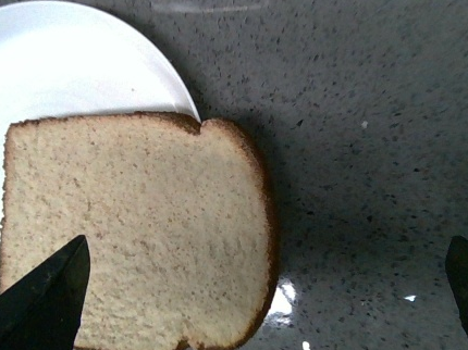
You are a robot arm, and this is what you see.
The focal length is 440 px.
**How far to go forward till I'm level with the round white plate near (34, 59)? A rough figure will do.**
0.14 m.

**In which direction and by how much should the end effector translate sideways to align with the round white plate near (34, 59)? A rough figure will do.**
Left: 0.11 m.

